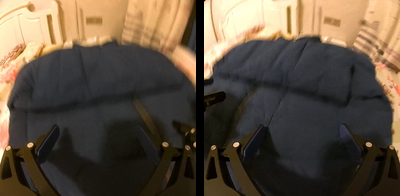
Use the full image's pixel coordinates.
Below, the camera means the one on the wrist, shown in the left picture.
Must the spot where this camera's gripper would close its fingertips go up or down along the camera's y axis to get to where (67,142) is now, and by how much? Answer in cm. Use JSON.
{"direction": "down", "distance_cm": 2.4}

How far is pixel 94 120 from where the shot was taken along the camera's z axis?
0.13 meters

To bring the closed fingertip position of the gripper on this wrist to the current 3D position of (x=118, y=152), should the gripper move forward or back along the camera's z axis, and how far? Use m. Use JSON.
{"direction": "back", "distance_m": 0.027}

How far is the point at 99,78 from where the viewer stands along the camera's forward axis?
0.15 metres

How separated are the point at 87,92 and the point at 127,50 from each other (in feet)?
0.49

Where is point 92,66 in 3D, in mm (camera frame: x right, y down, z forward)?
(-11, -60, 167)

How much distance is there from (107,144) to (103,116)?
4.2 cm

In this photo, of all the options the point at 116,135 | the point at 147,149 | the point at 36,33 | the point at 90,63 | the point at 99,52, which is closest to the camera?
the point at 147,149

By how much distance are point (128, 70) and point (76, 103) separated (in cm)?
10.9

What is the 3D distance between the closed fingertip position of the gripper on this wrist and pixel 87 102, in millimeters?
38

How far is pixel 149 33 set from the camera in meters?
0.51

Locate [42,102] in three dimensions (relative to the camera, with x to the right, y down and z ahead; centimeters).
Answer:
(-9.8, 0.8, 14.3)

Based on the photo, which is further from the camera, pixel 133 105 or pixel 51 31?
pixel 51 31

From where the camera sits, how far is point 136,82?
15.3 cm

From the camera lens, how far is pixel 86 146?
4.25 inches

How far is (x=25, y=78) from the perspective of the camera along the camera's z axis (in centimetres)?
14.5

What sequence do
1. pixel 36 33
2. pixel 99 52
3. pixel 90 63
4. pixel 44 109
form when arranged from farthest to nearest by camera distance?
pixel 36 33 > pixel 99 52 > pixel 90 63 > pixel 44 109

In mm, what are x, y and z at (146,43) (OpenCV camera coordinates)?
(397, -447, 587)

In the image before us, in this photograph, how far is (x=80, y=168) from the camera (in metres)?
0.09

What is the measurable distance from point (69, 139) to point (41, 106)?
0.261 feet

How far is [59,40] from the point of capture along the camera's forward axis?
0.79 m

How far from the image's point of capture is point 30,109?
0.14m

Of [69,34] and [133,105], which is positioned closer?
[133,105]

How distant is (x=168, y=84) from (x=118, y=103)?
0.12 meters

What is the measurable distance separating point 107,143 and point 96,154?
21mm

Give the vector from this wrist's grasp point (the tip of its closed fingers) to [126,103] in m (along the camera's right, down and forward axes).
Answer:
(0.047, -0.027, 0.020)
